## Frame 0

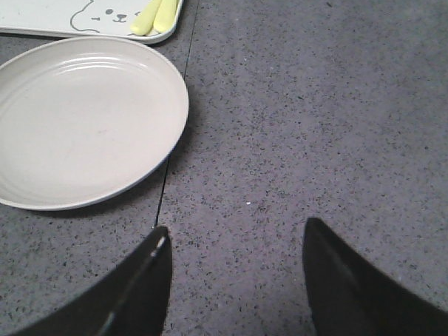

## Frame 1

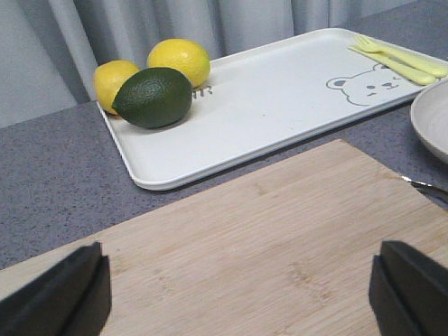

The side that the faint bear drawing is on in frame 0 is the left.
